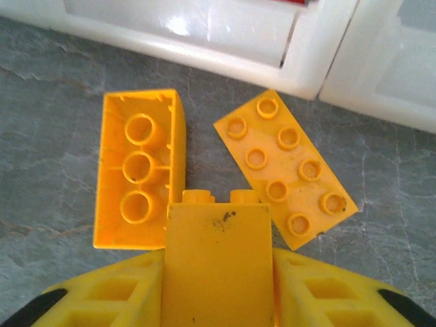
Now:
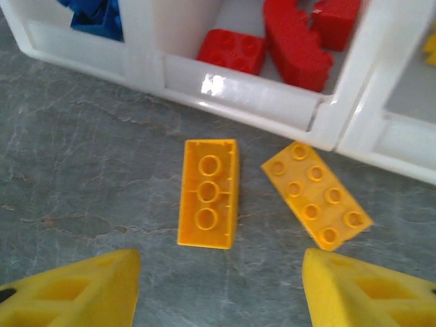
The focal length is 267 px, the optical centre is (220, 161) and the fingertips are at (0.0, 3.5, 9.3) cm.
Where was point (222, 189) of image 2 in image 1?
[159, 163]
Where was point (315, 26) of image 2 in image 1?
out of view
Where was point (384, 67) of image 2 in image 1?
out of view
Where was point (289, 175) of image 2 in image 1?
[252, 138]
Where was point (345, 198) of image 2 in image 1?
[325, 174]
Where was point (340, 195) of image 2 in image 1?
[319, 170]
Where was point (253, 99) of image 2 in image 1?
[201, 21]
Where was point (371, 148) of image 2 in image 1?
[375, 87]
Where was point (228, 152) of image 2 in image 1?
[167, 109]
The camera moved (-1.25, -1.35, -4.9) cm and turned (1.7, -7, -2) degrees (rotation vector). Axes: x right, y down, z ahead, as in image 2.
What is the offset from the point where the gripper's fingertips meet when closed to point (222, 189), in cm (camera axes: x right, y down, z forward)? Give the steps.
Same point in image 1: (159, 163)
Lens distortion: small
With the camera's turn undone = (159, 163) rotated by (-1.7, 7, 2) degrees = (192, 169)
Disparity in x = 192 − 222 = -30 px
Pixels from centre = 192 − 220 = -28 px
Depth = (focal length × move right − pixels from centre × move ahead) / disparity = (267 × (-1.25) − (-28) × (-4.9)) / (-30) = (-333.75 − 137.2) / (-30) = -470.95 / (-30) = 15.7 cm
Right of the camera = (x − centre x) × depth / focal length = (222 − 220) × 15.7 / 267 = 0.1 cm
Down from the camera = (y − centre y) × depth / focal length = (189 − 161) × 15.7 / 267 = 1.6 cm
From the fingertips = (right, down, depth) − fingertips = (0.1, 1.6, 15.7) − (0.0, 3.5, 9.3) = (0.1, -1.9, 6.4) cm
Would the fingertips close on that exact spot? no
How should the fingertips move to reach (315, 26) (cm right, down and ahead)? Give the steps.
Same point in image 1: out of view, so can't triangulate
Estimated depth ≈ 15.8 cm
Right of the camera = (x − centre x) × depth / focal length = (315 − 220) × 15.8 / 267 = 5.6 cm
Down from the camera = (y − centre y) × depth / focal length = (26 − 161) × 15.8 / 267 = -8.0 cm
From the fingertips = (right, down, depth) − fingertips = (5.6, -8.0, 15.8) − (0.0, 3.5, 9.3) = (5.6, -11.5, 6.5) cm
Would the fingertips close on that exact spot? no
